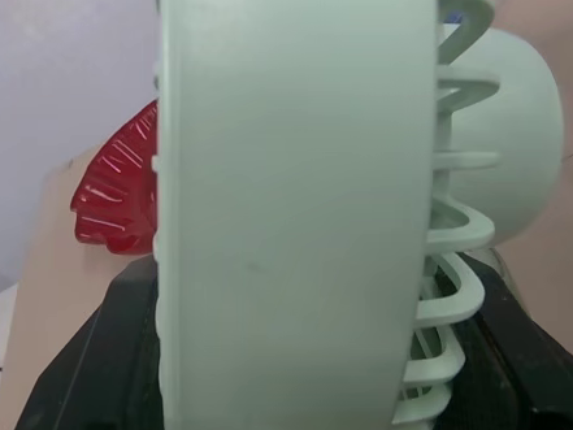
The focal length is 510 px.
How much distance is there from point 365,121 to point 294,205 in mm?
12

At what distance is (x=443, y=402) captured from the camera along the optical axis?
6.8 cm

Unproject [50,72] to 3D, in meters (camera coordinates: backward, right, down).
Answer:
(-0.703, -0.332, -0.201)

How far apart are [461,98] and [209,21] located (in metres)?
0.035

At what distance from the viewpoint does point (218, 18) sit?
0.182 ft

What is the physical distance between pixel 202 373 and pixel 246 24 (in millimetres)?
39

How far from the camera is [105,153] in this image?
0.485 metres

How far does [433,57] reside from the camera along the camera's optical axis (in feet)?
0.189

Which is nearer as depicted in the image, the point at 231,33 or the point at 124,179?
the point at 231,33

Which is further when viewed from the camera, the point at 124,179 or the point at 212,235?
the point at 124,179

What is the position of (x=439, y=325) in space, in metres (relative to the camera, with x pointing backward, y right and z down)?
(-0.069, 0.021, 0.015)

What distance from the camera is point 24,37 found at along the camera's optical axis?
0.672 m

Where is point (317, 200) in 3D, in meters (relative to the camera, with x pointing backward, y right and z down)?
(-0.056, 0.003, -0.002)

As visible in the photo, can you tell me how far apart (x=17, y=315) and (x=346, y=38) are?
0.470 m

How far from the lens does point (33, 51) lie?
2.241 feet

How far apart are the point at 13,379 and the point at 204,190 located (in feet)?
1.349

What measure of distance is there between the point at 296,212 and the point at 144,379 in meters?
0.028

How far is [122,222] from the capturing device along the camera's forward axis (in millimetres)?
448

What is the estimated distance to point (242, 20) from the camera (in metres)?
0.056

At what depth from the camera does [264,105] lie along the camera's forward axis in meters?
0.056

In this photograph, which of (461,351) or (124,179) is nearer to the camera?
(461,351)
